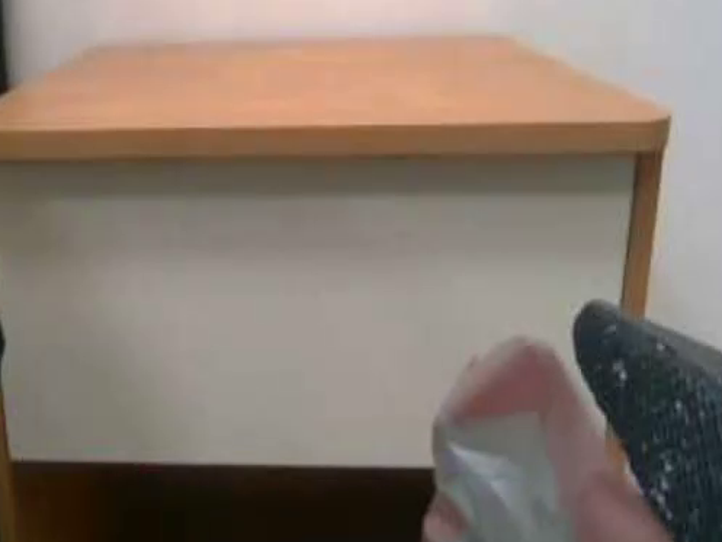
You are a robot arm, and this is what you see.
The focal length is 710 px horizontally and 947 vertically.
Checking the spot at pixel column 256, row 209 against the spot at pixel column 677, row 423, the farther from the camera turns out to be the spot at pixel column 256, row 209.
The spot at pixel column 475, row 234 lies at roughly 415mm from the camera.
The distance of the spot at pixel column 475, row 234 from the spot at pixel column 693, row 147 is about 444mm.
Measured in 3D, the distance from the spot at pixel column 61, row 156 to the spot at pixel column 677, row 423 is 333mm.
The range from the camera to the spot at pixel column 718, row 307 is 816mm.
